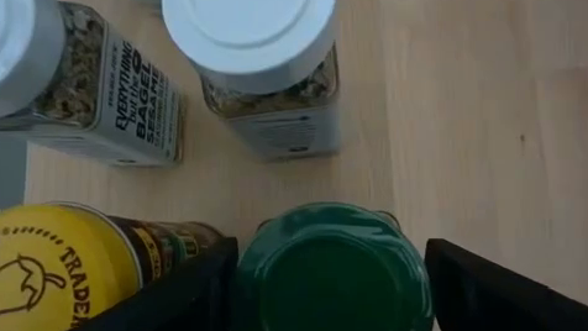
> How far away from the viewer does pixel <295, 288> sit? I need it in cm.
Somewhere near 8.6 centimeters.
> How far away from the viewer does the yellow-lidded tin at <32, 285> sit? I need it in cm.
Somewhere near 8.9 centimeters.
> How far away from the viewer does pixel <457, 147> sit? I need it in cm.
Somewhere near 34.2 centimeters.
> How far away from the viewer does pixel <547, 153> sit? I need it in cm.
Somewhere near 33.2 centimeters.
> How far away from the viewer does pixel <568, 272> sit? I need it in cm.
Somewhere near 31.2 centimeters.
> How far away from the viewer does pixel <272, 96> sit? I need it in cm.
Somewhere near 11.7 centimeters.
